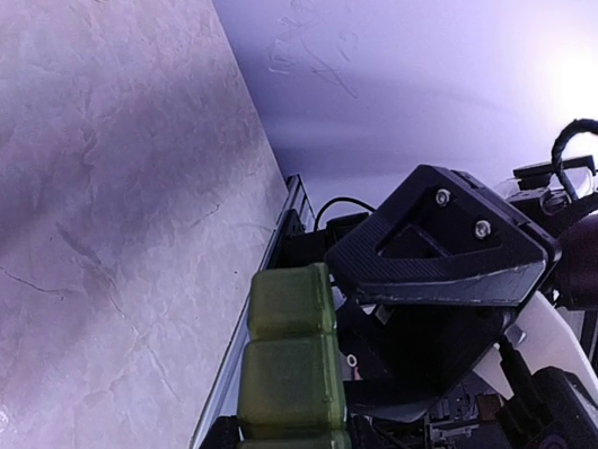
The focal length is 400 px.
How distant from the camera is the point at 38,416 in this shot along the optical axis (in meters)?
0.15

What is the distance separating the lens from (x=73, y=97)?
9.11 inches

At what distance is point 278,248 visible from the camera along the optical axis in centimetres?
53.2

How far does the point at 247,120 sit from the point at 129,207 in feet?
1.03

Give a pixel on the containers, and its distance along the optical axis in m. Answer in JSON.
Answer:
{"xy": [286, 376], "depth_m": 0.086}

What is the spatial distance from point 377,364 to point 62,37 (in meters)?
0.28

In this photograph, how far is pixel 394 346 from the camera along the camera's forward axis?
0.591 feet

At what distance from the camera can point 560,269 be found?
188 mm

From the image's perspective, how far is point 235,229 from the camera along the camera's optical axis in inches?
16.91

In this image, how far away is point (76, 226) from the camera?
0.707ft

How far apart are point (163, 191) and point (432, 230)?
0.24 meters

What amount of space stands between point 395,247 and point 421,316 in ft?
0.18

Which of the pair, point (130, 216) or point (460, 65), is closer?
point (130, 216)

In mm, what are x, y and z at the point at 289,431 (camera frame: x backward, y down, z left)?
(-77, 44, 2)

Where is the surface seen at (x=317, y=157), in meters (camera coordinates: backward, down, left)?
(-0.708, -0.120, -0.034)

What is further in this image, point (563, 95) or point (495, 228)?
point (563, 95)

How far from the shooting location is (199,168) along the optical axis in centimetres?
38.4
